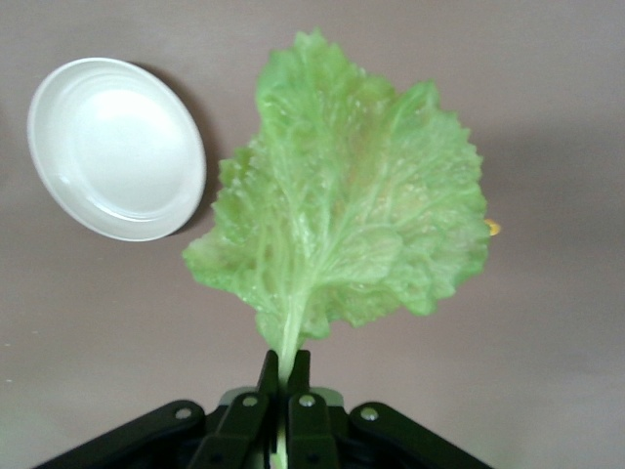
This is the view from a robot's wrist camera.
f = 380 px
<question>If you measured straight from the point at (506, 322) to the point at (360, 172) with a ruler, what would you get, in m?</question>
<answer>0.409 meters</answer>
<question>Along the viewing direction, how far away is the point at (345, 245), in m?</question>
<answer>0.142 meters</answer>
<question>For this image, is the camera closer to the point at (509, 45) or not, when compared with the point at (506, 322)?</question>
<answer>yes</answer>
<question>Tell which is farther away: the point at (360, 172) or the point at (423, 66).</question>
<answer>the point at (423, 66)</answer>
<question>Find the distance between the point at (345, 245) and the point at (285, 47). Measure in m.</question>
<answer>0.301 meters</answer>
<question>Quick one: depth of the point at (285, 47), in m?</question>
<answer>0.371 meters</answer>
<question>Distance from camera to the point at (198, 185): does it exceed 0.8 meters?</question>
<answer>no</answer>
